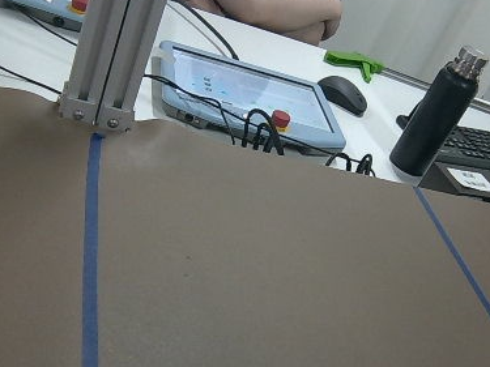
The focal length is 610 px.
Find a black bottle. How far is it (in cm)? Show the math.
Pixel: (447, 98)
Opposite edges: (401, 170), (477, 51)
Apparent size = sqrt((477 - 401)^2 + (170 - 51)^2) = 141 px
Actual size: about 23.0 cm
Depth = focal length * actual size / apparent size = 610 * 23.0 / 141 = 99.5 cm
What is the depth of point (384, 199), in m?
0.718
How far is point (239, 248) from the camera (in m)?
0.537
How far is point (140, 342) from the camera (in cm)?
41.4
